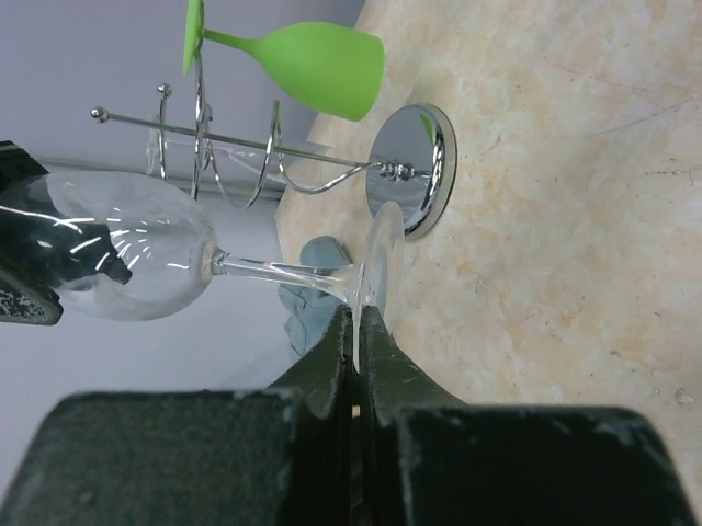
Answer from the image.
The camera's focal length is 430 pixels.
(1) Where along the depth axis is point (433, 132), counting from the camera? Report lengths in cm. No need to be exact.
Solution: 43 centimeters
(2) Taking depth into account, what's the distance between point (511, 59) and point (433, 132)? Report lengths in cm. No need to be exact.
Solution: 9 centimeters
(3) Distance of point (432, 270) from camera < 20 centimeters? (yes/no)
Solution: no
